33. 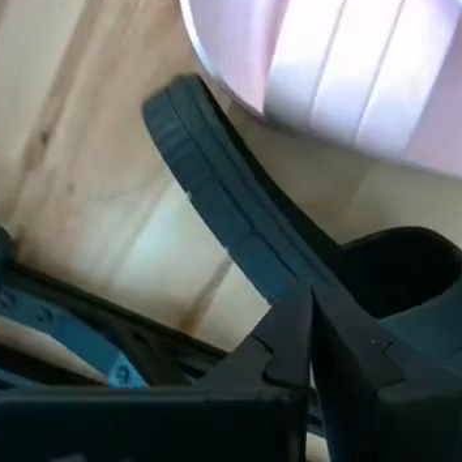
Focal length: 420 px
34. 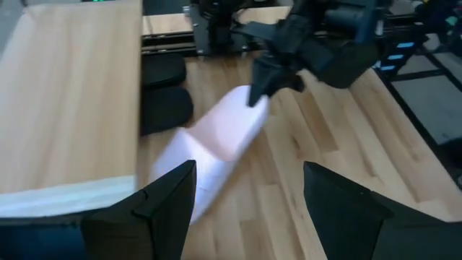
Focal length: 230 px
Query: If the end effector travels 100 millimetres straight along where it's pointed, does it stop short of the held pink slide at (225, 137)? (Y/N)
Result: Y
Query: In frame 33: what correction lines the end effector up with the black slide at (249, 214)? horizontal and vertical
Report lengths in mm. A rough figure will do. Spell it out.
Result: left twenty-two millimetres, up five millimetres
